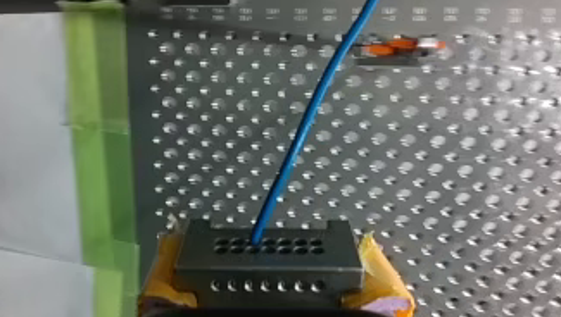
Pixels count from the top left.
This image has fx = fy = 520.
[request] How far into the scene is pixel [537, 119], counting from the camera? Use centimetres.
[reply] Pixel [537, 119] sits about 35.8 centimetres away.
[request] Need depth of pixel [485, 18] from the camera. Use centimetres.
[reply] Close to 35.2 centimetres.
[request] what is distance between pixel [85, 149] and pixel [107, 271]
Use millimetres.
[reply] My estimate is 107 millimetres.
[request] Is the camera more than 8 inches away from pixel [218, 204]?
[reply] yep
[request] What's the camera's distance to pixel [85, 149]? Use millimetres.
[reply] 419 millimetres from the camera.
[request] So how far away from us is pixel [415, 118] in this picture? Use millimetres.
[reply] 371 millimetres from the camera.
